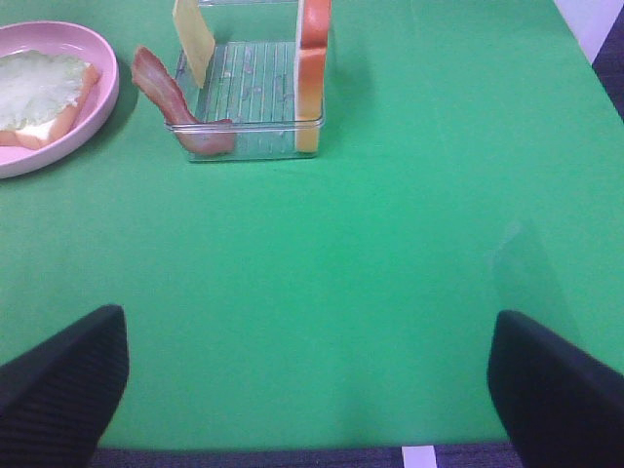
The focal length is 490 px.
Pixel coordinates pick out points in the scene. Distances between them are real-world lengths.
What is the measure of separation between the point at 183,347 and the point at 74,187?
18.5 centimetres

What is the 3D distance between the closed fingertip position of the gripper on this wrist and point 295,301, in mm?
228

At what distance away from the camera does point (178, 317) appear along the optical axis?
34.5 cm

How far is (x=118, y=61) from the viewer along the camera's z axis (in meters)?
0.51

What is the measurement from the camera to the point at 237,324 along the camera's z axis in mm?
339

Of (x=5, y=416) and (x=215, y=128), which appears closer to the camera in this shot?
(x=5, y=416)

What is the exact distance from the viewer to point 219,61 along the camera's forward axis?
506 mm

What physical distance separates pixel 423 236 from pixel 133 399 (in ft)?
0.76

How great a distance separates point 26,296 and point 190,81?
0.769ft

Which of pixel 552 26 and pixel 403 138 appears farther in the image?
pixel 552 26

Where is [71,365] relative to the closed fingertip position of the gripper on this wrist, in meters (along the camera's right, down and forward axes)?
(-0.045, -0.004, -0.029)

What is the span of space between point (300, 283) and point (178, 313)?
89 mm

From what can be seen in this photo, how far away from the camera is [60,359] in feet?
0.29

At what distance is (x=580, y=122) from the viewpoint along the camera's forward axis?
426 mm

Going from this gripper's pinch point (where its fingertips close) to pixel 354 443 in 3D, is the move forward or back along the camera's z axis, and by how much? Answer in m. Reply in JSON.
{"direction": "forward", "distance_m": 0.171}

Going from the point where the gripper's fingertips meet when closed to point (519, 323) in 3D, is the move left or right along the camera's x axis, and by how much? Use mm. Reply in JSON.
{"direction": "right", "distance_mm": 46}

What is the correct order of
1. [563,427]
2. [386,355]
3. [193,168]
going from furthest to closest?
1. [193,168]
2. [386,355]
3. [563,427]

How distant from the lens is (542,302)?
33.4 centimetres

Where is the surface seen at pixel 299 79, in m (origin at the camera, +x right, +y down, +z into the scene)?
(-0.009, -0.102, 0.362)

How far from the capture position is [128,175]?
424 millimetres

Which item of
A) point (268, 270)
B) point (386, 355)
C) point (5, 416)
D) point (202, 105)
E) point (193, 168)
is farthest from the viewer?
point (202, 105)

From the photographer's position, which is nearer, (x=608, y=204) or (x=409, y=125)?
(x=608, y=204)

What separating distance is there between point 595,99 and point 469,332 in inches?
10.30

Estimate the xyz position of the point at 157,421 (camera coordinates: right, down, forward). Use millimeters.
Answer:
(-96, 127, 305)

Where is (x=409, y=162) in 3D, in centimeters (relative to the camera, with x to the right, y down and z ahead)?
(8.2, -4.6, 41.4)

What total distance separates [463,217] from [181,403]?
0.791ft

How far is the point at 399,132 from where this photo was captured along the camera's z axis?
435 mm
